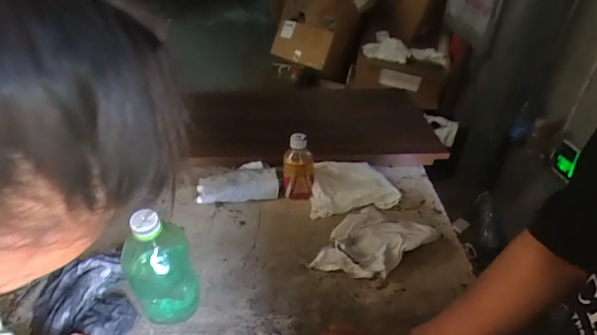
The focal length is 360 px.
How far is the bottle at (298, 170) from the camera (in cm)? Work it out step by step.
Endpoints: (296, 132), (299, 199)
Actual span ~ 13.1 cm
Apparent span = sqrt((299 - 296)**2 + (199 - 132)**2) = 67 px
Distance = focal length * actual span / apparent span = 360 * 13.1 / 67 = 70.4 cm
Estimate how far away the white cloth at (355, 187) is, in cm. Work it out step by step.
Endpoints: (311, 205), (400, 193)
Actual span ~ 18.8 cm
Apparent span = sqrt((400 - 311)**2 + (205 - 193)**2) = 90 px
Distance = focal length * actual span / apparent span = 360 * 18.8 / 90 = 75.2 cm
